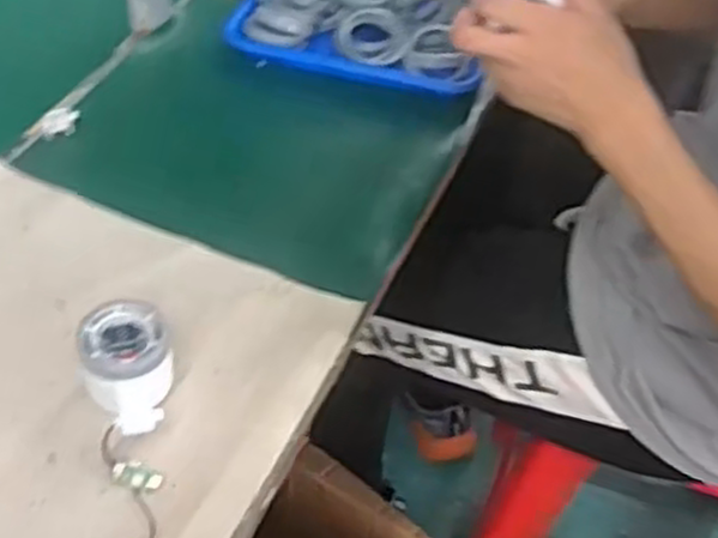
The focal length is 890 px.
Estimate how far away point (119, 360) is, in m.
0.54
